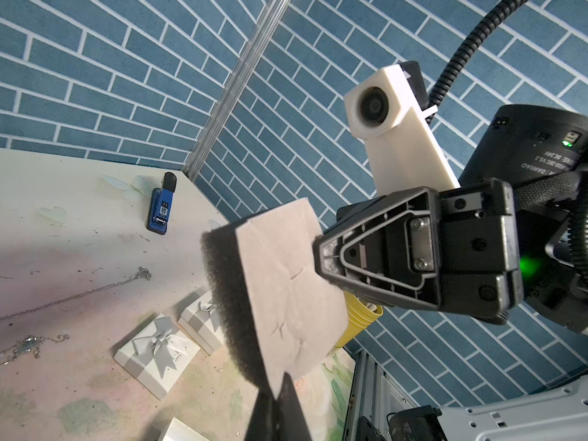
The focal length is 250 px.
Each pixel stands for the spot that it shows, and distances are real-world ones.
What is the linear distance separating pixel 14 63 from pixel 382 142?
533 mm

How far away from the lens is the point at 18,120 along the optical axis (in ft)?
1.274

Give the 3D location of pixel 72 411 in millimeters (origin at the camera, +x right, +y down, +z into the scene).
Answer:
(-213, 171, 211)

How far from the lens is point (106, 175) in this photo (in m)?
0.484

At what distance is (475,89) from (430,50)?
121 millimetres

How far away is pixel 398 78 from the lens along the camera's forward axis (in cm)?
14.6

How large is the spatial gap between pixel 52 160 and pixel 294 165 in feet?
1.677

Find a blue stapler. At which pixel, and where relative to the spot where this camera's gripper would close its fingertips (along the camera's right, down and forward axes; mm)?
[160,207], offset (-258, -79, 379)

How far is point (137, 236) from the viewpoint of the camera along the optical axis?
1.392ft

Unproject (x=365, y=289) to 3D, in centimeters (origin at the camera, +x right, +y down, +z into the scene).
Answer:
(3.7, 3.5, 13.4)

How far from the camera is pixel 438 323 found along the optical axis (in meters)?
0.602

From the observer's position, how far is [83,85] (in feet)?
1.421

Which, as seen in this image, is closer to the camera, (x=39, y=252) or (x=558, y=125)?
(x=558, y=125)

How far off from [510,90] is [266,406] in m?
0.691

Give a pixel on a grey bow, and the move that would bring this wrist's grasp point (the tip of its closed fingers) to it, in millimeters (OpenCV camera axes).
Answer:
(157, 353), offset (-161, 96, 191)

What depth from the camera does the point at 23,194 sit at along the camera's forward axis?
337 mm

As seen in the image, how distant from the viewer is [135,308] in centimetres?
32.8

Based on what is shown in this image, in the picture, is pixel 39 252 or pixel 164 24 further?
pixel 164 24

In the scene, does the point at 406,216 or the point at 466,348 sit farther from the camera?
the point at 466,348
